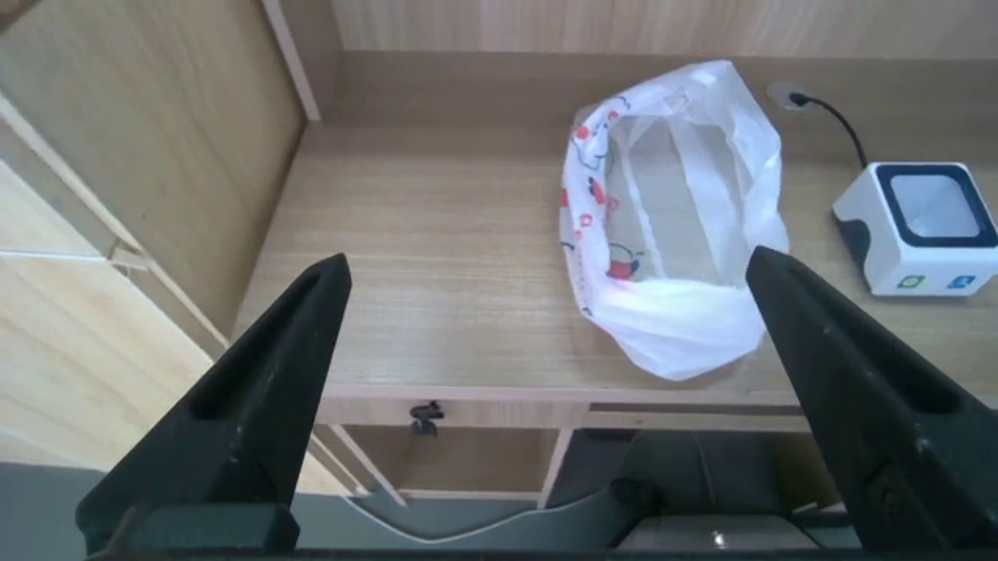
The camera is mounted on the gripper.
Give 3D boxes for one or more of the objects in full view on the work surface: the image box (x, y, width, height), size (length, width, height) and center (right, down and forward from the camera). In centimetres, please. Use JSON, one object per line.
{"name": "white plastic bag", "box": [561, 61, 228, 319], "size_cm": [34.9, 20.0, 9.7], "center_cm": [15.8, -8.2, 48.3]}

